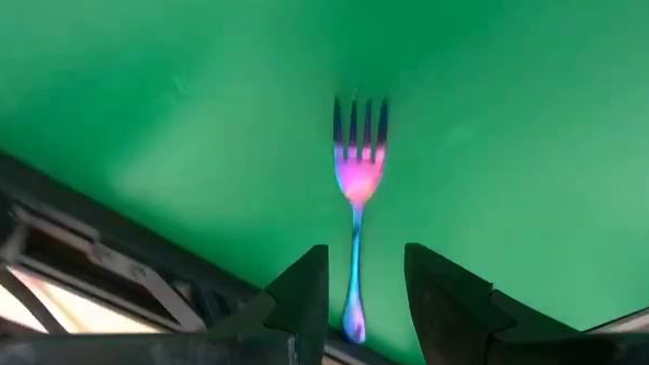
Teleop check — nudging the hand 0.05 m forward, would it still be short of the fork?
yes
Measure how far the slim blue handle is from the gripper's fingertips. Report lengths in meters.
0.186 m
For the gripper to line up with the fork, what vertical move in the gripper's own frame is needed? Report lengths in meters.
up 0.010 m
